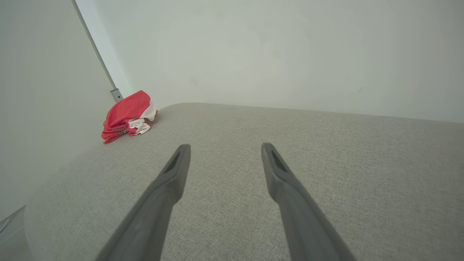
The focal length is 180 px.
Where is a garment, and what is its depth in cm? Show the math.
Position in the image: (127, 115)
Opposite edges: (102, 132), (154, 105)
Size in pixels = √((154 - 102)² + (132 - 105)²) = 59 px
Real size ≈ 15.1 cm
Depth = focal length × real size / size in pixels = 180 × 15.1 / 59 = 46.1 cm
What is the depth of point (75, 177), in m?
0.350
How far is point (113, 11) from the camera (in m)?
0.801
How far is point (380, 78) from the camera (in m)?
0.416
